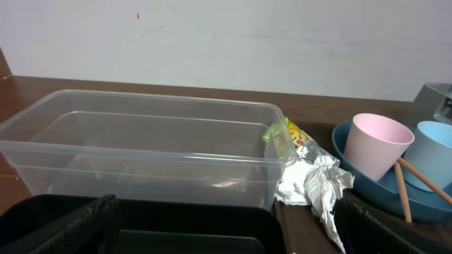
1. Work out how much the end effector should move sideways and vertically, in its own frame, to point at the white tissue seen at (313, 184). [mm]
right: 105, down: 113
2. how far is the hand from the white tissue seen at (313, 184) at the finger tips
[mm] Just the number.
215
